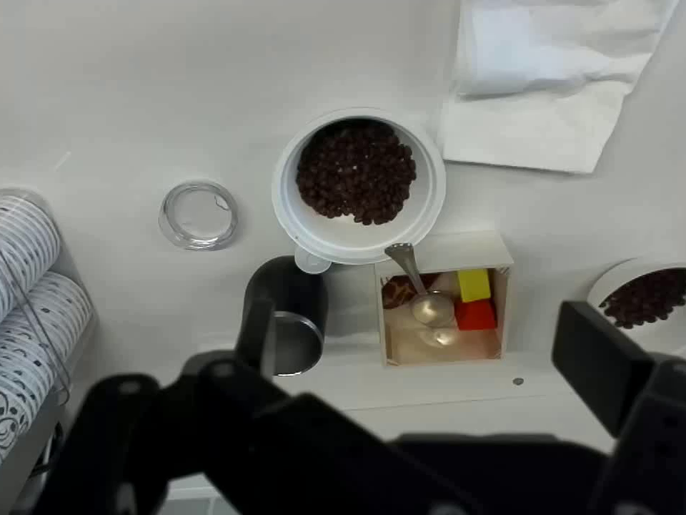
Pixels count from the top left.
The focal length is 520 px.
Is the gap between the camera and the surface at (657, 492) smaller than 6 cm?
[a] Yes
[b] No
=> [b] No
